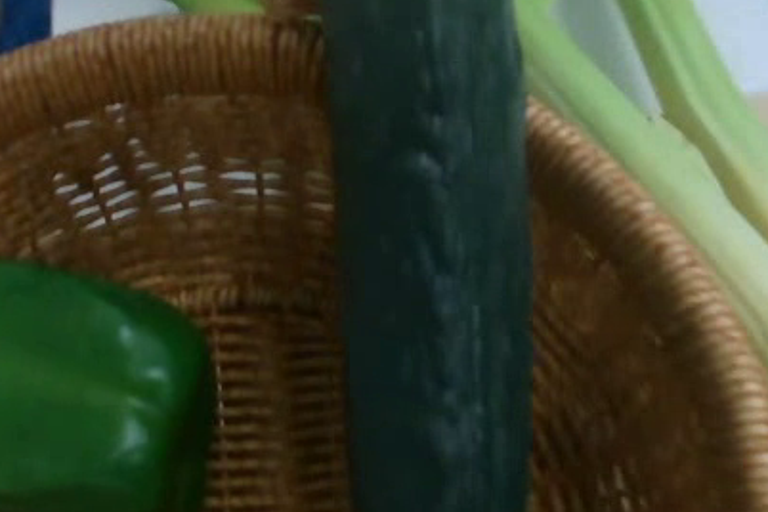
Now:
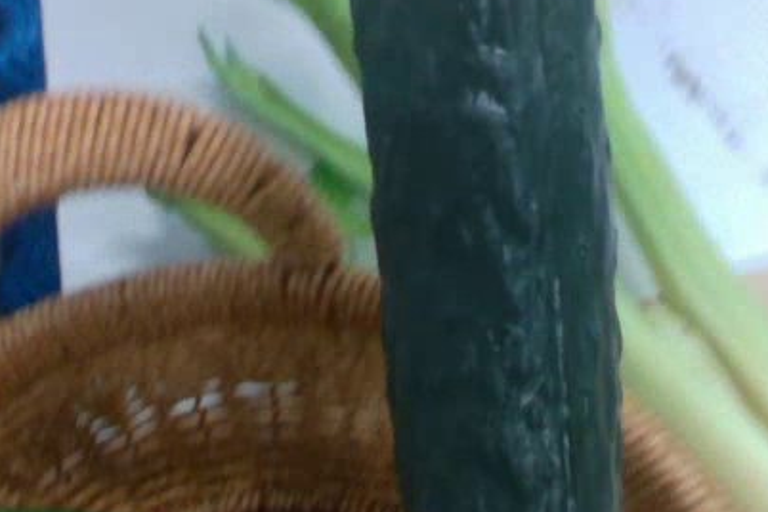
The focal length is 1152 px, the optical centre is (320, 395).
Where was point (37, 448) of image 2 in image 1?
[12, 215]
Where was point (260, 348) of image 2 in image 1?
[248, 120]
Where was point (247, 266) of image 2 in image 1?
[237, 18]
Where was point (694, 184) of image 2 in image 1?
[708, 10]
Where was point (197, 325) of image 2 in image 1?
[184, 87]
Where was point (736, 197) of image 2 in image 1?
[750, 25]
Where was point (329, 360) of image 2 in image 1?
[318, 138]
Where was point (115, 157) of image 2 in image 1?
out of view
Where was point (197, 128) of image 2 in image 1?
out of view
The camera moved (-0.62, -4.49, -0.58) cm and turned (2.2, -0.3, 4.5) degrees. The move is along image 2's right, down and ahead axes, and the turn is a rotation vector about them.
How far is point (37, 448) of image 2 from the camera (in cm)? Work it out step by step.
Match in image 1: (12, 215)
Lens distortion: small
Corrected for the turn = (12, 215) rotated by (-2.2, 0.3, -4.5) degrees = (9, 285)
Shift in y = 285 - 448 = -163 px
Pixels from centre = 285 - 395 = -110 px
Depth = (focal length * move down - pixels from centre * move ahead) / shift = (1152 * (-4.49) - (-110) * (-0.58)) / (-163) = (-5172.48 - 63.8) / (-163) = -5236.28 / (-163) = 32.1 cm
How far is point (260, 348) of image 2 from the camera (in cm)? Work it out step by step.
Match in image 1: (248, 120)
Lens distortion: small
Corrected for the turn = (248, 120) rotated by (-2.2, 0.3, -4.5) degrees = (235, 173)
Shift in y = 173 - 348 = -175 px
Pixels from centre = 173 - 395 = -222 px
Depth = (focal length * move down - pixels from centre * move ahead) / shift = (1152 * (-4.49) - (-222) * (-0.58)) / (-175) = (-5172.48 - 128.76) / (-175) = -5301.24 / (-175) = 30.3 cm
